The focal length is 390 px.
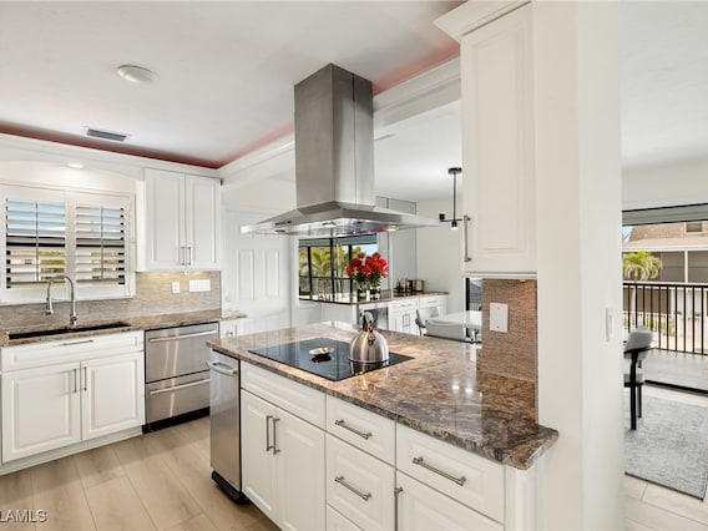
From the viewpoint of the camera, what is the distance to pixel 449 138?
11.8 ft

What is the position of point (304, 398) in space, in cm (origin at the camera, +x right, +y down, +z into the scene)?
(-23, 63, 187)

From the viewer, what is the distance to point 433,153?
160 inches

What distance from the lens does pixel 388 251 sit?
21.8ft

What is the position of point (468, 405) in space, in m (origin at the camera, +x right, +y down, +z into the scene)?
(0.44, 0.54, 1.49)

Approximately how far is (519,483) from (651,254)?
7.19 meters

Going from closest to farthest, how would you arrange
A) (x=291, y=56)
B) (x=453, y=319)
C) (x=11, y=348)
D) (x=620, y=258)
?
1. (x=620, y=258)
2. (x=291, y=56)
3. (x=11, y=348)
4. (x=453, y=319)

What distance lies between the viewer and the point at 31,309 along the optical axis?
3.38 meters

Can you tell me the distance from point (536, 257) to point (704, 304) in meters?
6.49

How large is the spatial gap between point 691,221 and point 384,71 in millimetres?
4257

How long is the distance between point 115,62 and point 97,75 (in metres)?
0.23

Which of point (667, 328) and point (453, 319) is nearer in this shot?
point (453, 319)

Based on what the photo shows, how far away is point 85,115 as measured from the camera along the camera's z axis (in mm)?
2928

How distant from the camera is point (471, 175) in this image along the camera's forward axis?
62.1 inches

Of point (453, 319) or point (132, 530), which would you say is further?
point (453, 319)

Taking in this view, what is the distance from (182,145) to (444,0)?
281 centimetres

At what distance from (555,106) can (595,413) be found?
1.05 meters

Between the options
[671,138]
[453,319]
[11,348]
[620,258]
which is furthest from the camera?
[453,319]

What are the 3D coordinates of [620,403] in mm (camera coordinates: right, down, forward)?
(1087, 563, 1590)

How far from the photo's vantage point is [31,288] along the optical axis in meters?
3.28

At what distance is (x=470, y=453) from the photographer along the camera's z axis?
48.3 inches

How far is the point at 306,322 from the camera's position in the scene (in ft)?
18.1
